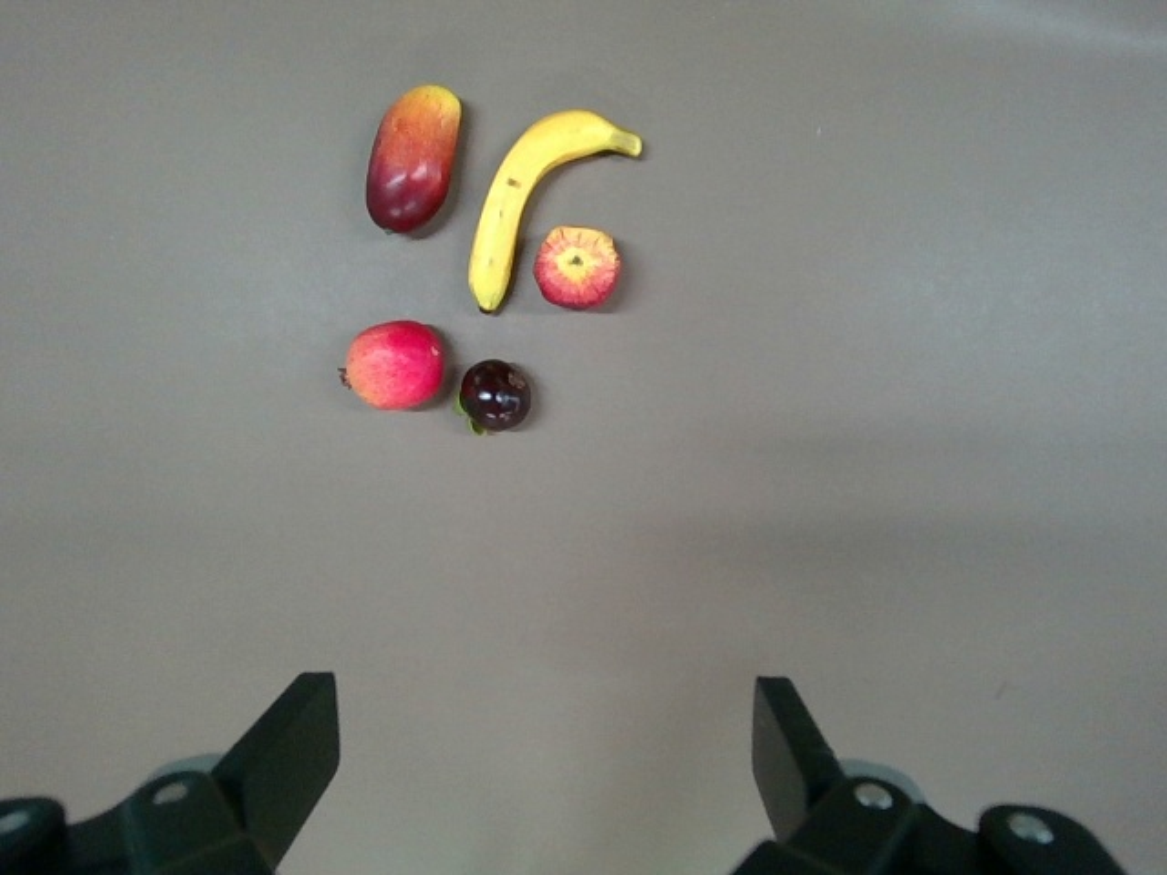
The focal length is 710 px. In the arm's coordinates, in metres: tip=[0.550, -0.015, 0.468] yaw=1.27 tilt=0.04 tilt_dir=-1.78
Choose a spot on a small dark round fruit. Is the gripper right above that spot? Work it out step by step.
Small dark round fruit: pixel (496, 391)
Where the gripper would land: (601, 465)
Gap right in the image: about -0.083 m
Gap up in the image: about 0.069 m
Image right, in the arm's axes = (cos(yaw), sin(yaw)) = (cos(1.27), sin(1.27)) = (0.296, 0.955)
Image up, in the arm's axes = (-sin(yaw), cos(yaw)) = (-0.955, 0.296)
Move = gap right * image right + gap up * image up = -0.083 * (0.296, 0.955) + 0.069 * (-0.955, 0.296) = (-0.090, -0.059) m
Target = tip + move = (0.550, -0.015) + (-0.090, -0.059) = (0.460, -0.074) m
Length of the move = sqrt((-0.090)^2 + (-0.059)^2) = 0.108 m
Lined up (within 0.02 m)? 0.108 >= 0.02, so no
